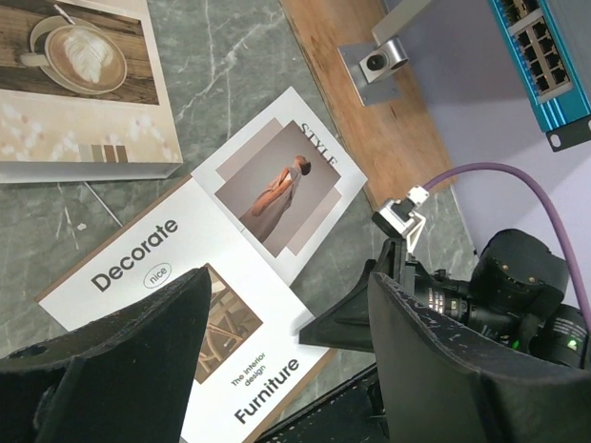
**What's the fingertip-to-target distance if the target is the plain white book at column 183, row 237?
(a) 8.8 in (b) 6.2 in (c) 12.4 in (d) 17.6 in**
(a) 8.8 in

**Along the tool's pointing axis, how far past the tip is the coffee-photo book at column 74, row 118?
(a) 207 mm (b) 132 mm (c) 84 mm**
(a) 207 mm

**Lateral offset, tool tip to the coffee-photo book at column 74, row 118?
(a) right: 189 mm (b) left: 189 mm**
(b) left: 189 mm

